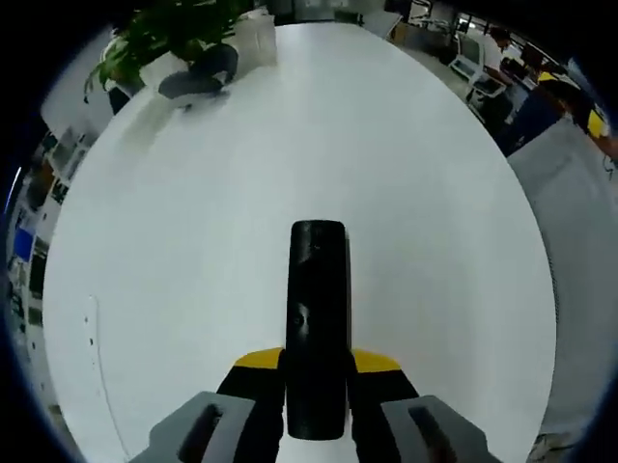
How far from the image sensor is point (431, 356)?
116 mm

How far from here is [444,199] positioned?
158mm

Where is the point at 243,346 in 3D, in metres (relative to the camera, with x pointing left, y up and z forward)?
(0.052, -0.068, 0.124)

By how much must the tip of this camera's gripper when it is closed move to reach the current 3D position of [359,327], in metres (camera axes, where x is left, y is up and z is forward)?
(-0.030, -0.002, 0.002)

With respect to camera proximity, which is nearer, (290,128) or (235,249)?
(235,249)

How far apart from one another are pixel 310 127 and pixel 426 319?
0.211 meters

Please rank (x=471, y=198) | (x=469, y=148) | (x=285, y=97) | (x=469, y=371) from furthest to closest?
(x=285, y=97) → (x=469, y=148) → (x=471, y=198) → (x=469, y=371)

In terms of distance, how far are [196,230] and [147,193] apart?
11.5cm

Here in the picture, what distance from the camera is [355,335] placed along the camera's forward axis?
125 millimetres

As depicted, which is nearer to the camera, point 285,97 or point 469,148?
point 469,148

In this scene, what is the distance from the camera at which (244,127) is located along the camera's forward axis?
197 millimetres

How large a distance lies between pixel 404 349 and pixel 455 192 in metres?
0.151

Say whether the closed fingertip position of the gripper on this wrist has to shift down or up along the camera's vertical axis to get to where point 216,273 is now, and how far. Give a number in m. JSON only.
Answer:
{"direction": "up", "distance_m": 0.032}

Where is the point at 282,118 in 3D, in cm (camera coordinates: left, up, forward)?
(4.2, 15.2, 19.9)

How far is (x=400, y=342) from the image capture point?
0.122 metres

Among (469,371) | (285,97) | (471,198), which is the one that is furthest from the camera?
(285,97)

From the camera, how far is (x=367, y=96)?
0.216 metres

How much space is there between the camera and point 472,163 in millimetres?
176

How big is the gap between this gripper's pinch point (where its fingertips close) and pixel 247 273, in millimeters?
61

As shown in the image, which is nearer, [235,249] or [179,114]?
[235,249]

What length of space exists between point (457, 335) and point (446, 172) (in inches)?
6.13

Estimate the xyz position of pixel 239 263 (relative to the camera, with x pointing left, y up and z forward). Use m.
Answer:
(0.059, -0.011, 0.143)

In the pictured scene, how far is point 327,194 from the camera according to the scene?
0.161 m

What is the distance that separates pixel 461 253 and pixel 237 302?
0.181m

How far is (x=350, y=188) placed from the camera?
0.162 m

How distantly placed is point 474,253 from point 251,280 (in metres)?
0.185

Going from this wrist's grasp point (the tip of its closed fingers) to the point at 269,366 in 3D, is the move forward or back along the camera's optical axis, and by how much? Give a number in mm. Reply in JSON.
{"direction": "back", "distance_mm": 43}
